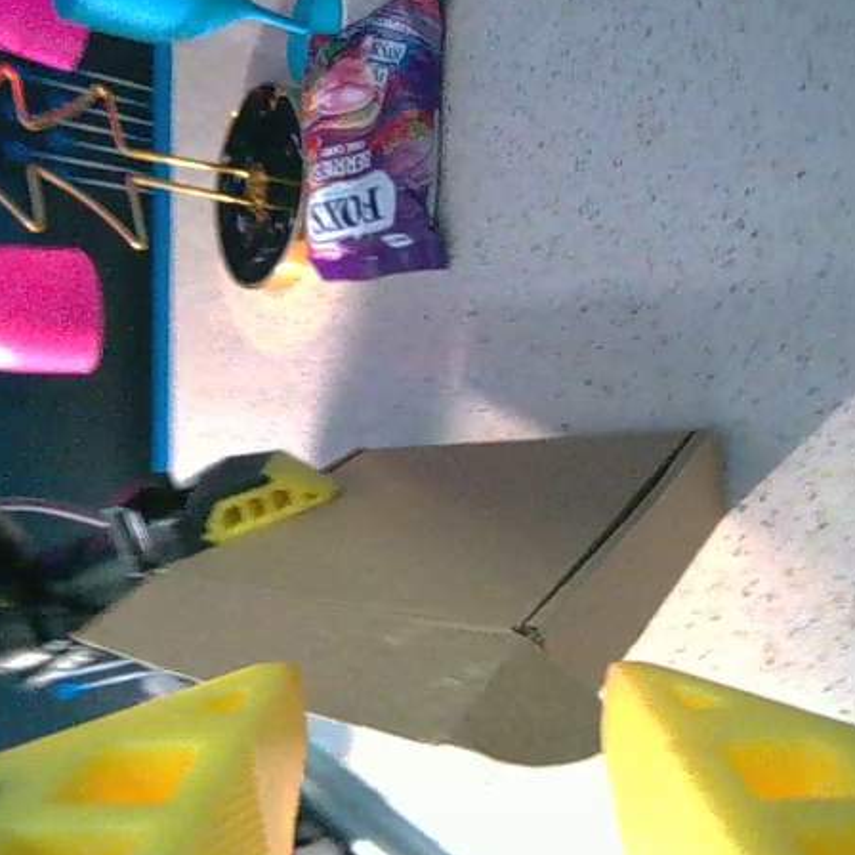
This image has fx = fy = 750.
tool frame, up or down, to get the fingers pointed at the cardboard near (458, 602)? down
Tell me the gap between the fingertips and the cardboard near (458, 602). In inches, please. 5.2 inches
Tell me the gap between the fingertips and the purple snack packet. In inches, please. 16.6 inches
